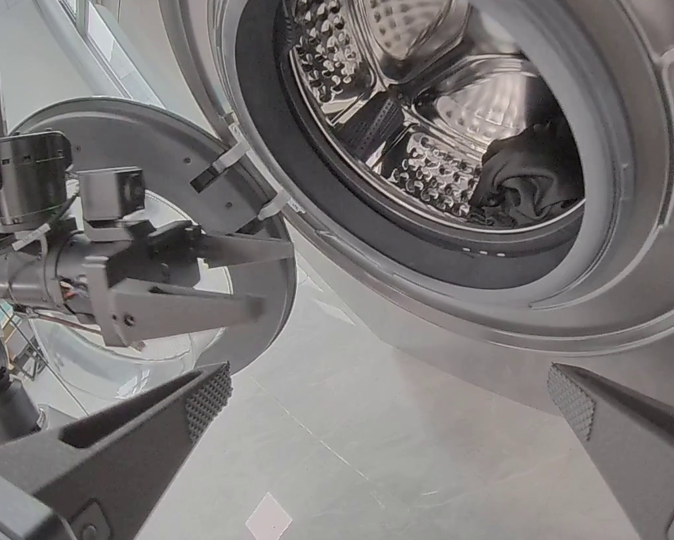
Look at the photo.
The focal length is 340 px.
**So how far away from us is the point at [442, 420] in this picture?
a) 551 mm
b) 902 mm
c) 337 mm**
a

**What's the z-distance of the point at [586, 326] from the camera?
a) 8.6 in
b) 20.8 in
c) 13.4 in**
a

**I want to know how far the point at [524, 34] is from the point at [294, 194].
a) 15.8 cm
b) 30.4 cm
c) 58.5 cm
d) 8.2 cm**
b

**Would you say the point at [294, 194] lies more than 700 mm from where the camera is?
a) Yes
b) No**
b

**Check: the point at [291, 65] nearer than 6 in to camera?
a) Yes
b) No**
b

